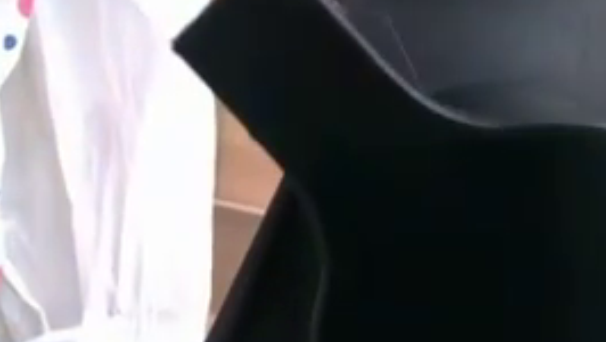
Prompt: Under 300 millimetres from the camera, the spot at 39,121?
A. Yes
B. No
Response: B. No

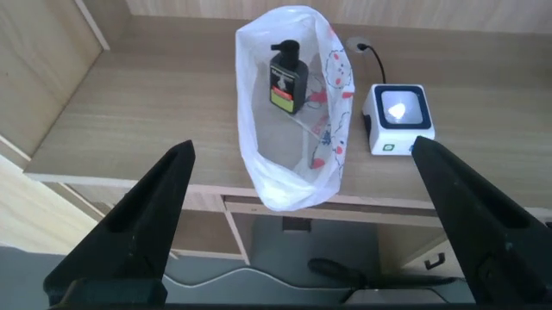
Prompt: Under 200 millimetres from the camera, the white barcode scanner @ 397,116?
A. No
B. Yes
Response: A. No

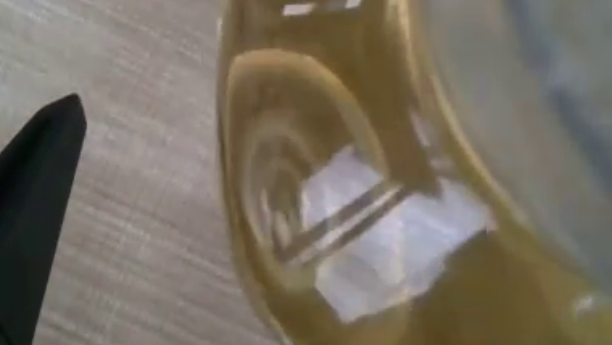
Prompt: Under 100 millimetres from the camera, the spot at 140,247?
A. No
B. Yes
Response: A. No

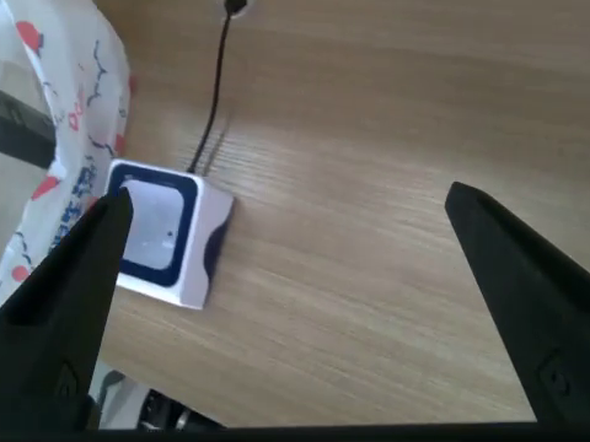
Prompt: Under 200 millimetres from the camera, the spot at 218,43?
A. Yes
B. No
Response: B. No

